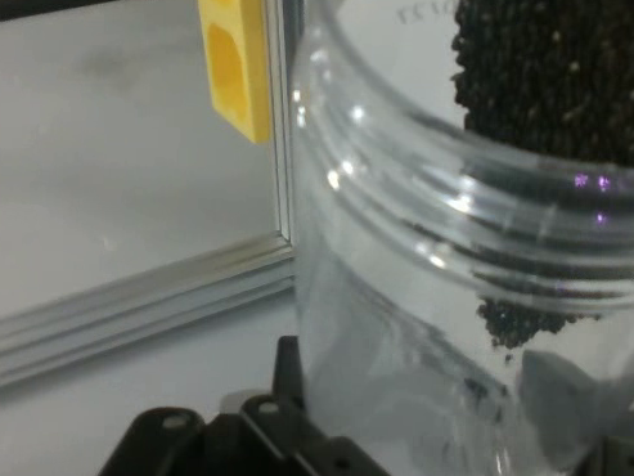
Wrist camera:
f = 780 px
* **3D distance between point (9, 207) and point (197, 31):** 0.86 m
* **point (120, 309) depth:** 0.94 m
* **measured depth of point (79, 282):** 1.08 m
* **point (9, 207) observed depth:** 1.25 m
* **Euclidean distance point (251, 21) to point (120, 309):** 0.38 m
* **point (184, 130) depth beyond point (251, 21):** 0.58 m
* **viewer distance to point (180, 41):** 1.88 m
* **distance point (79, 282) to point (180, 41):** 0.96 m
